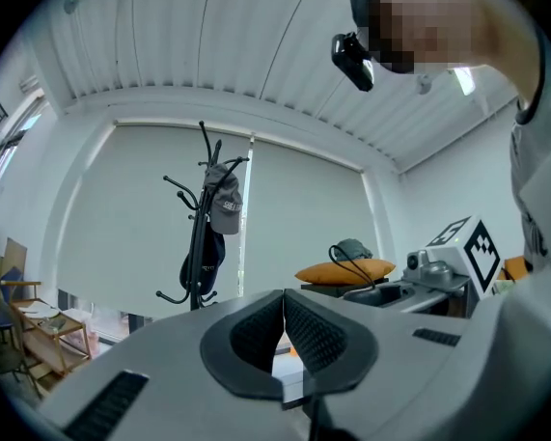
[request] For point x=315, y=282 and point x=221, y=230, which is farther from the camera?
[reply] point x=315, y=282
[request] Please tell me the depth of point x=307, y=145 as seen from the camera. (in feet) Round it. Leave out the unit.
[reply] 6
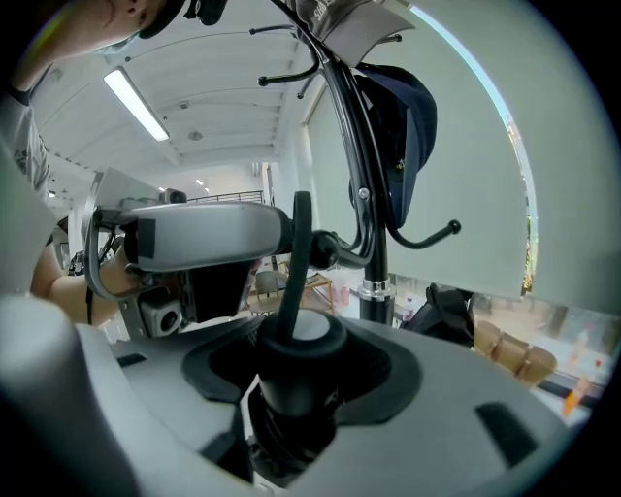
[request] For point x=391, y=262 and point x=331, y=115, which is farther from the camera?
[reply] point x=331, y=115
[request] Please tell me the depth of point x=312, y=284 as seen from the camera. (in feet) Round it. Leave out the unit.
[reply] 4
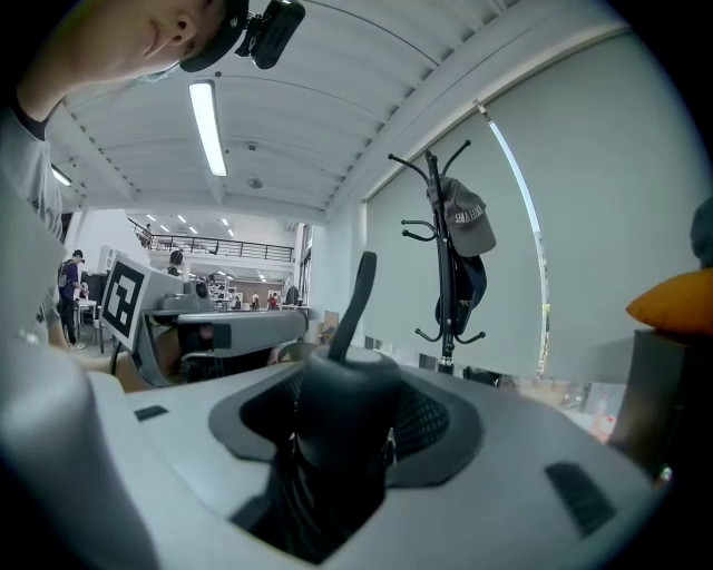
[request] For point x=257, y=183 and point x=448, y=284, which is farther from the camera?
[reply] point x=257, y=183
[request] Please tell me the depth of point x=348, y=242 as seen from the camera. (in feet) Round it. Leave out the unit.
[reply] 7
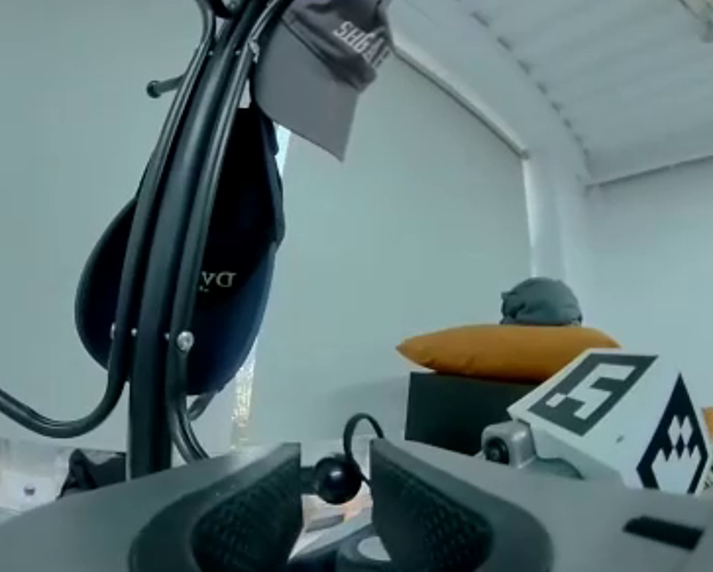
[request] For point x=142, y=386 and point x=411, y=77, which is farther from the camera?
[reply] point x=411, y=77
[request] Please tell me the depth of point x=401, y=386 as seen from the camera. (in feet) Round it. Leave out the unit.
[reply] 4
